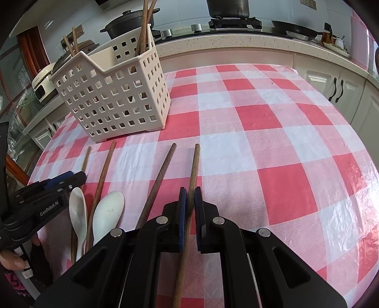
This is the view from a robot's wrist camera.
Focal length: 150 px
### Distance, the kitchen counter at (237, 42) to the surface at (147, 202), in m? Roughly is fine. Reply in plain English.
I'd say 0.42 metres.

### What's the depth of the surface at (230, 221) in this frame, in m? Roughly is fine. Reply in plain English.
Approximately 0.07 metres.

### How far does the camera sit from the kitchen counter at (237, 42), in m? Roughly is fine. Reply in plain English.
Somewhere near 0.29 metres.

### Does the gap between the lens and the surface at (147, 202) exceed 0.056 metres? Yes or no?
Yes.

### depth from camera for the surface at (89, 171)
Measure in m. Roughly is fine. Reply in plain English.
The depth is 0.18 metres.

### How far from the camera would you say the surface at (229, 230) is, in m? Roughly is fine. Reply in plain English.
That's 0.07 metres.

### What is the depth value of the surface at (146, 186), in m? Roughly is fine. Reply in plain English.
Roughly 0.15 metres from the viewpoint.

